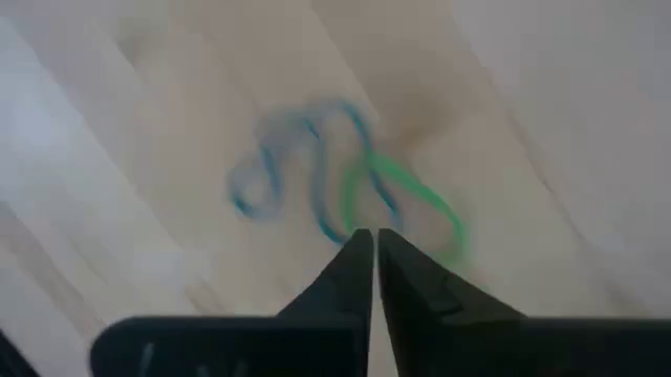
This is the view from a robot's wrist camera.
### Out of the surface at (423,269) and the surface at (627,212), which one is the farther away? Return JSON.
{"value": "surface at (627,212)"}

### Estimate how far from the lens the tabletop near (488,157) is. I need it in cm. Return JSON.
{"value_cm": 15.4}

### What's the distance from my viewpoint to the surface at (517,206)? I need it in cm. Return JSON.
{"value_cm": 15.7}

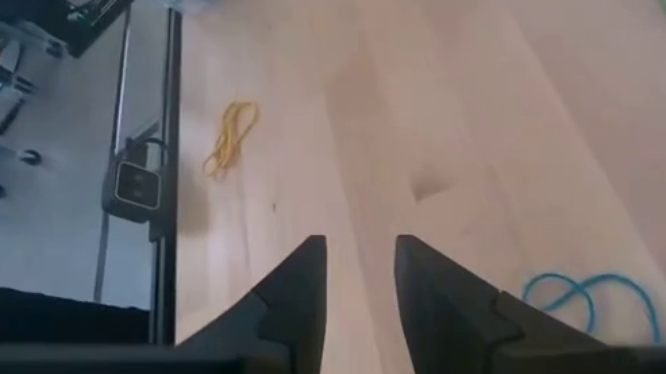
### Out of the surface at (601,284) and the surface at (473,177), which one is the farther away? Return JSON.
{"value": "surface at (473,177)"}

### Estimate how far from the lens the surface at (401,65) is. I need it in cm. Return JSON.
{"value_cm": 31.1}

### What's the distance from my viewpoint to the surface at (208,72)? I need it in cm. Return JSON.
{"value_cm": 47.5}

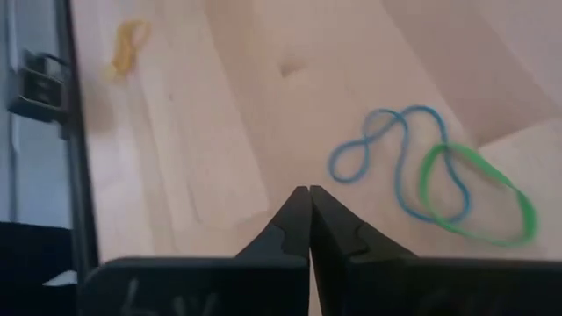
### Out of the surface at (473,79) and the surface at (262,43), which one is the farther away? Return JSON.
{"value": "surface at (262,43)"}

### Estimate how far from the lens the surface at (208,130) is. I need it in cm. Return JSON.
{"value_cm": 25.8}

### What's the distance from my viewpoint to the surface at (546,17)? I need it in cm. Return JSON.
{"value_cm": 17.8}

